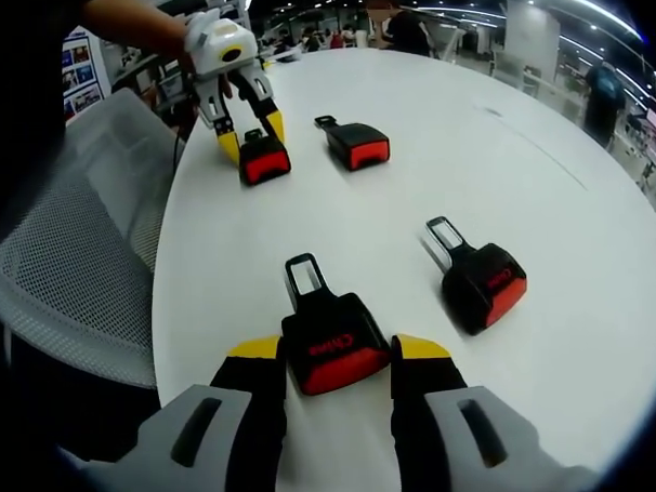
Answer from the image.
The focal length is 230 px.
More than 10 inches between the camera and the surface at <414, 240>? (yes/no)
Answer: No
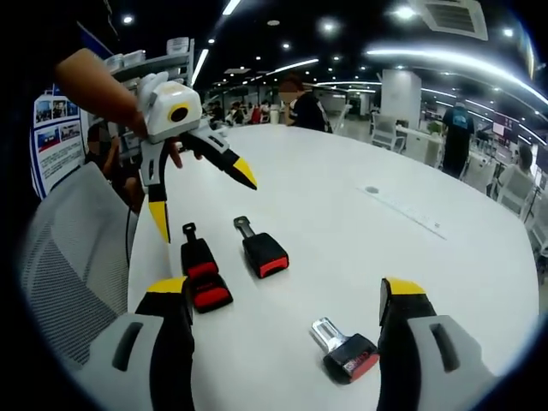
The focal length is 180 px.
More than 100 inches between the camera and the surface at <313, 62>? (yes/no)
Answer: Yes
